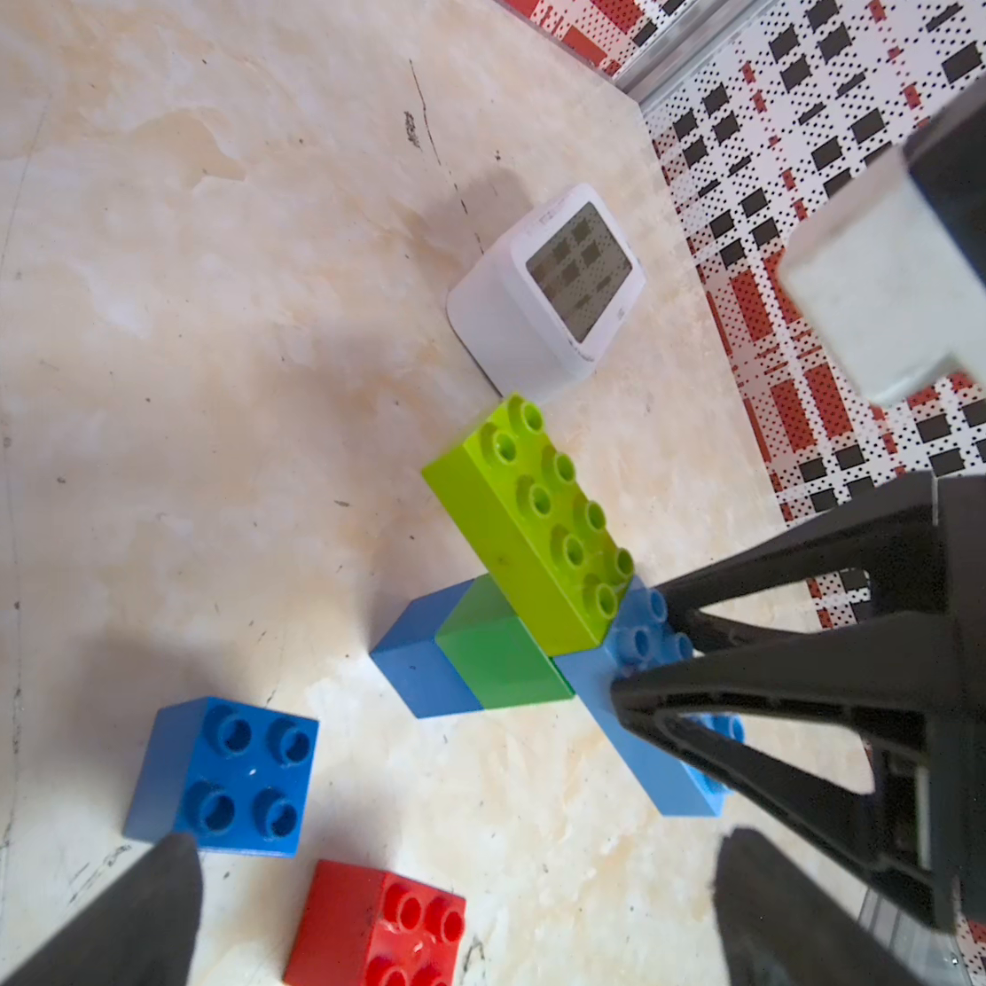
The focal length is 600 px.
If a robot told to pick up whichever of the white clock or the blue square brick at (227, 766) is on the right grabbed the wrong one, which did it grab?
The blue square brick
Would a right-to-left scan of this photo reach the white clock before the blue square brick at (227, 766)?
Yes
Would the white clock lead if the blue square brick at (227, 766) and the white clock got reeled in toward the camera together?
No
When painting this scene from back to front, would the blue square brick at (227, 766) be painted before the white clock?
No
